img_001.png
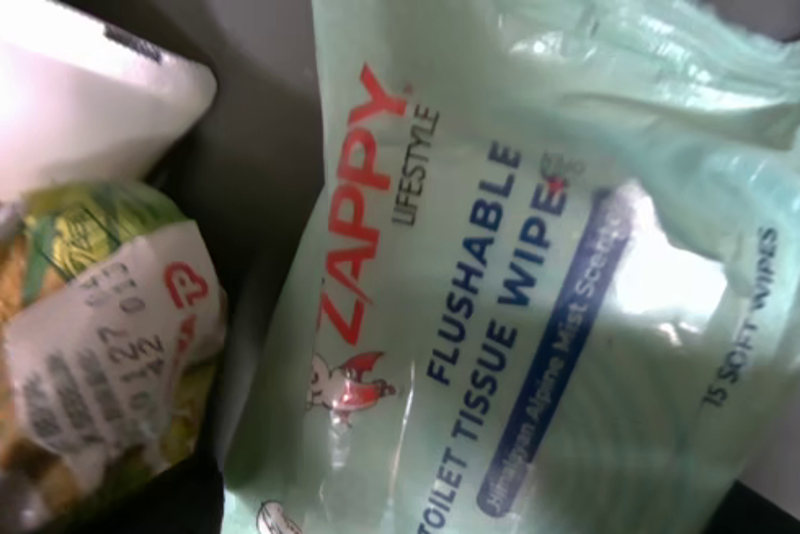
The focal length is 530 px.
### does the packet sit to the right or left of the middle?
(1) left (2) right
1

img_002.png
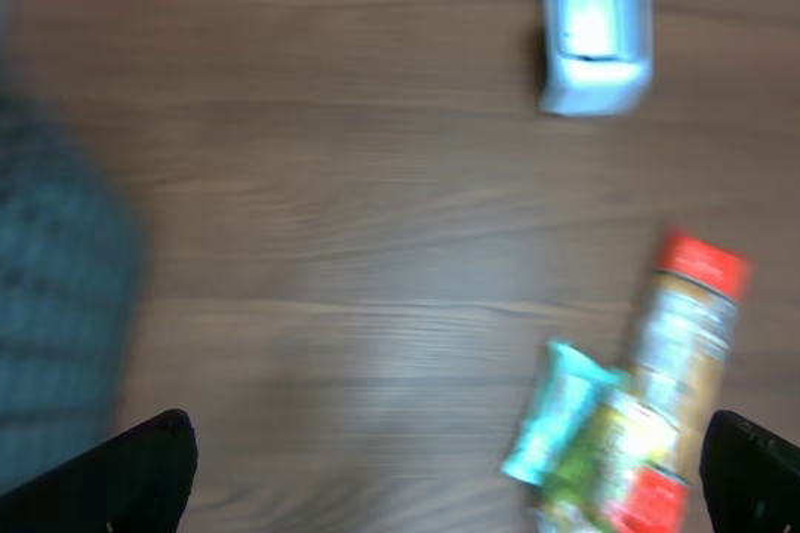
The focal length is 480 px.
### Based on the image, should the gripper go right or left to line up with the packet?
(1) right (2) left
1

